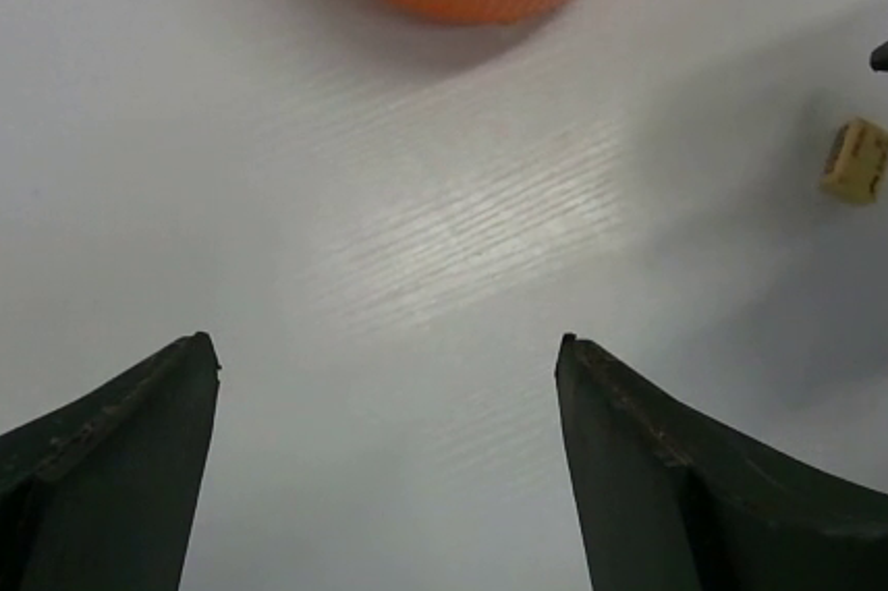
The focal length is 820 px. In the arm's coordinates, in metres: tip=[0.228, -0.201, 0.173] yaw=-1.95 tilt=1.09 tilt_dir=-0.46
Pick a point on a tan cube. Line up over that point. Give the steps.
Tan cube: pixel (862, 160)
Where the gripper would land: (331, 394)
Offset right in the image ≈ 0.227 m
Offset up in the image ≈ 0.100 m
Image right, in the arm's axes = (cos(yaw), sin(yaw)) = (cos(-1.95), sin(-1.95)) = (-0.370, -0.929)
Image up, in the arm's axes = (-sin(yaw), cos(yaw)) = (0.929, -0.370)
Move = offset right * image right + offset up * image up = 0.227 * (-0.370, -0.929) + 0.100 * (0.929, -0.370) = (0.009, -0.248) m
Target = tip + move = (0.228, -0.201) + (0.009, -0.248) = (0.237, -0.449) m
Length of the move = sqrt(0.009^2 + (-0.248)^2) = 0.248 m
Lined up to begin with (within 0.02 m)? 0.248 >= 0.02, so no
